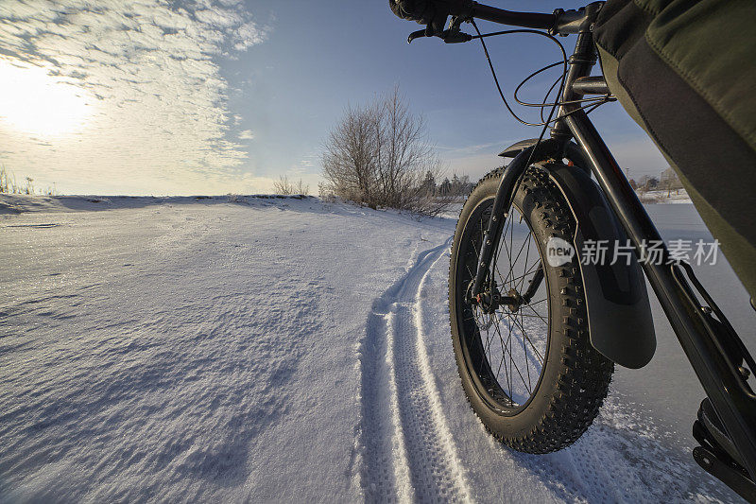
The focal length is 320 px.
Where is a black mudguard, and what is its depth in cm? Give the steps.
Pixel: (605, 280)
Endpoints: (533, 140), (641, 367)
Size in pixels = √((641 − 533)² + (367 − 140)²) = 251 px
Actual size ≈ 57.8 cm
Distance = focal length × actual size ÷ size in pixels = 320 × 57.8 ÷ 251 = 73.7 cm
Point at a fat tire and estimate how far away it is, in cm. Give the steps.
Pixel: (565, 333)
Endpoints: (528, 168), (554, 449)
Size in pixels = √((554 − 528)² + (449 − 168)²) = 282 px
Actual size ≈ 69.4 cm
Distance = focal length × actual size ÷ size in pixels = 320 × 69.4 ÷ 282 = 78.8 cm
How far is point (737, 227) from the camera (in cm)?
46.2
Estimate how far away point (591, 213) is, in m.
0.778
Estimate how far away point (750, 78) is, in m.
0.424
